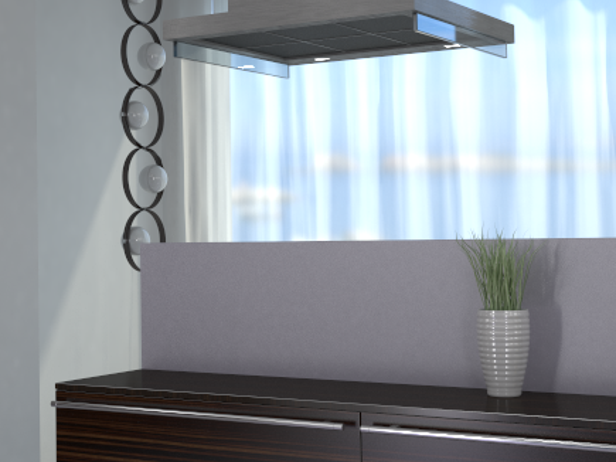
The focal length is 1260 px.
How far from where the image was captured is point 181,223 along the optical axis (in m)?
7.93

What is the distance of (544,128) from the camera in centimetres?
675

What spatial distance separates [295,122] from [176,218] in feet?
3.46

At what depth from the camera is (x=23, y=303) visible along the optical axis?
223 inches

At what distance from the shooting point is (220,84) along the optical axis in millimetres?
7798

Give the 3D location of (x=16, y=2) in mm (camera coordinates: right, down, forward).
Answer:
(-1334, -1047, 5638)

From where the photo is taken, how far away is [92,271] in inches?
294

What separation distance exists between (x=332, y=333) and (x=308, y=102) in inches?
142

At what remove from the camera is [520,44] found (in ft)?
22.5

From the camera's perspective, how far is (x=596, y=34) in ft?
21.7

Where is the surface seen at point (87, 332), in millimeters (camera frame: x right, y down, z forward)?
(-1312, 602, 7404)

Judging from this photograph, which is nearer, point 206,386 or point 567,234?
point 206,386

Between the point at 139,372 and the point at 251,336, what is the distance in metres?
0.43

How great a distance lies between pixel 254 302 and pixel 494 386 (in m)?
0.94

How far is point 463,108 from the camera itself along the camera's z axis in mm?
7013

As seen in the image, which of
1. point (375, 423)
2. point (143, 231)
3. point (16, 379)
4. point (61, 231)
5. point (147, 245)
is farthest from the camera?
point (61, 231)

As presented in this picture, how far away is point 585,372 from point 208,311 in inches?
51.1

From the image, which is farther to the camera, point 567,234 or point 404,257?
point 567,234

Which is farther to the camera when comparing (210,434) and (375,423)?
(210,434)

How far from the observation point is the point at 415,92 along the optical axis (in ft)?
23.4

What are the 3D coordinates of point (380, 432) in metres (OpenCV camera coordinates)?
(0.19, 0.54, 3.42)

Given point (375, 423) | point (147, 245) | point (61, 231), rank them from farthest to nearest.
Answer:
point (61, 231) > point (147, 245) > point (375, 423)

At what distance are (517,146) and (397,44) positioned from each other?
225cm
